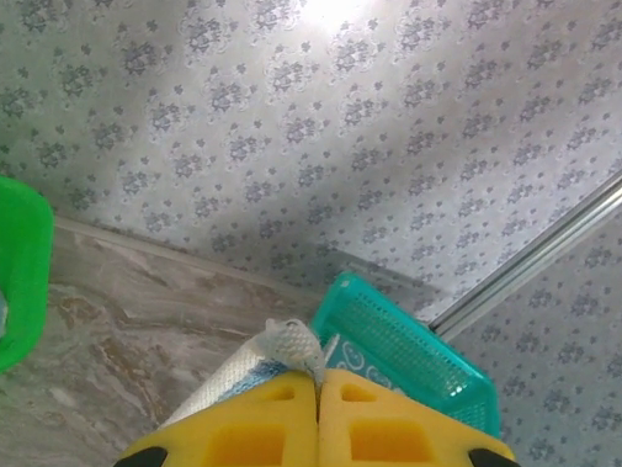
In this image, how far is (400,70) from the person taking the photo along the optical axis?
63.9 cm

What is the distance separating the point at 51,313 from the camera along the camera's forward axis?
630 millimetres

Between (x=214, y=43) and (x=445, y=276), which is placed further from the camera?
(x=445, y=276)

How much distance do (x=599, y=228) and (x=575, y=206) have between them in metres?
0.054

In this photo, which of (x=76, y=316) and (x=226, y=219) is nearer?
(x=76, y=316)

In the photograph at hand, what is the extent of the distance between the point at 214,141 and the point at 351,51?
0.747ft

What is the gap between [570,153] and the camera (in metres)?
0.777

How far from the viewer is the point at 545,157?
776 mm

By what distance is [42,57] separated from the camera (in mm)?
571

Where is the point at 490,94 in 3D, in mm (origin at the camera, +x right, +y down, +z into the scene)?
(256, -198, 681)

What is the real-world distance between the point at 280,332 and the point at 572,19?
691 mm

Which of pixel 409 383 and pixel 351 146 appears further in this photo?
pixel 409 383

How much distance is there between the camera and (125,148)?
2.226ft

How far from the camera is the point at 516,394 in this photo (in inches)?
35.62

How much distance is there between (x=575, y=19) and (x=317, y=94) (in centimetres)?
35.0

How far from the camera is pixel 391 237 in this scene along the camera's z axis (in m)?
0.876

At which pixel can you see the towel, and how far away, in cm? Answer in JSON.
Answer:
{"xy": [296, 346], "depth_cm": 9.1}

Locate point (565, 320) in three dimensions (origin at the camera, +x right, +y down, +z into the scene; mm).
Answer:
(454, 155, 860)
